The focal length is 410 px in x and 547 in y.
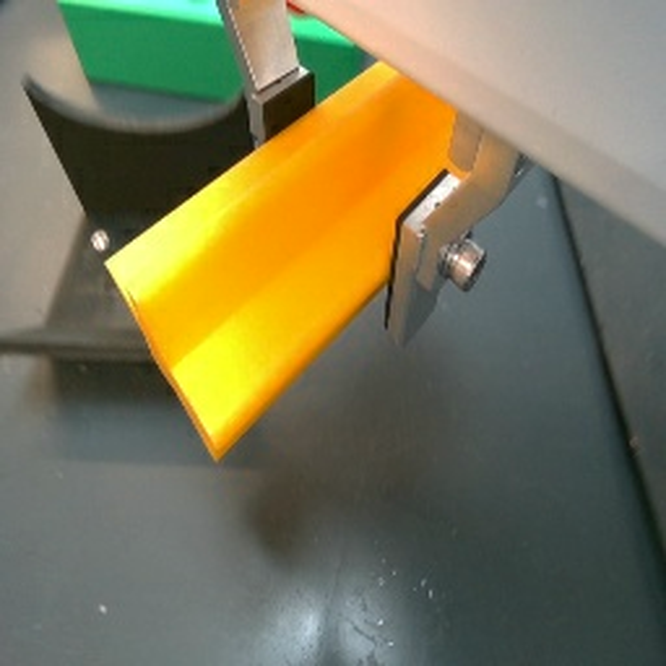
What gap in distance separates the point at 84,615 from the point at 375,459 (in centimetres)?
14.4

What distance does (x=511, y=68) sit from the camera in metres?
0.061

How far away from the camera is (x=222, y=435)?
4.72 inches

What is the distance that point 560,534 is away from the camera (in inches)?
7.66

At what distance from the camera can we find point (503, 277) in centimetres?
25.9

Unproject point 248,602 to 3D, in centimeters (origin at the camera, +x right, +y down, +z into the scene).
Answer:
(-3.5, 9.1, 18.2)

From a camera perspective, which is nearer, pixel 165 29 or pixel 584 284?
pixel 584 284

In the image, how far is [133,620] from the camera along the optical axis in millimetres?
178

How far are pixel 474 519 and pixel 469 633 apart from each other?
0.126 ft

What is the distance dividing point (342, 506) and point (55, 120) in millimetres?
223

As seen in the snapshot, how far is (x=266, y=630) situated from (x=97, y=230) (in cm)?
21.1

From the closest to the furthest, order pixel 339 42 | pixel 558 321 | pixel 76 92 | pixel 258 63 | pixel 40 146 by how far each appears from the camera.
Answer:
pixel 258 63, pixel 558 321, pixel 339 42, pixel 40 146, pixel 76 92

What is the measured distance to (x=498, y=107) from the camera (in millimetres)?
64

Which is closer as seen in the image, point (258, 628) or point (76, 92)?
point (258, 628)

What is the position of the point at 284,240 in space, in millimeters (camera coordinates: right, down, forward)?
(-13, -23, 134)

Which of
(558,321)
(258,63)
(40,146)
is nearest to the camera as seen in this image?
(258,63)

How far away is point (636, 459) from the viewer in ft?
0.673

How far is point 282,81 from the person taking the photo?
0.149m

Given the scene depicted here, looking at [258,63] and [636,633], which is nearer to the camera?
[258,63]

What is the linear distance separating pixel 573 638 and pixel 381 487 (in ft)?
0.313

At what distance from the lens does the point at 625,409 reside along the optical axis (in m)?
0.214

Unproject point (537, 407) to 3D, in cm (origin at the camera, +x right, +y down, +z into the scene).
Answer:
(11.6, 3.1, 22.2)
